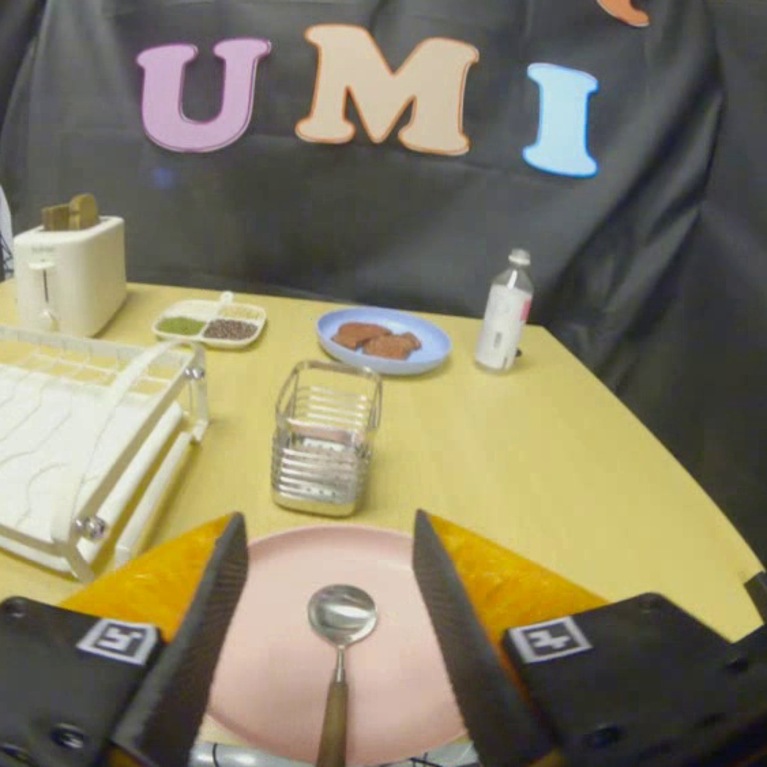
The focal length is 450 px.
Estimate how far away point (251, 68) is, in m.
0.75
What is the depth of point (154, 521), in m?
0.32
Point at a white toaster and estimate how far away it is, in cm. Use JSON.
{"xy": [70, 260], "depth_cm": 51.4}
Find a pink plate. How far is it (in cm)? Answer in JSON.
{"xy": [275, 662], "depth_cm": 20.6}
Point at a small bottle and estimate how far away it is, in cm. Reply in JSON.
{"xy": [512, 288], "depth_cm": 59.5}
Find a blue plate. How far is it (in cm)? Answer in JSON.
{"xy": [397, 367], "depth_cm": 58.8}
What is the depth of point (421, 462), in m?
0.44
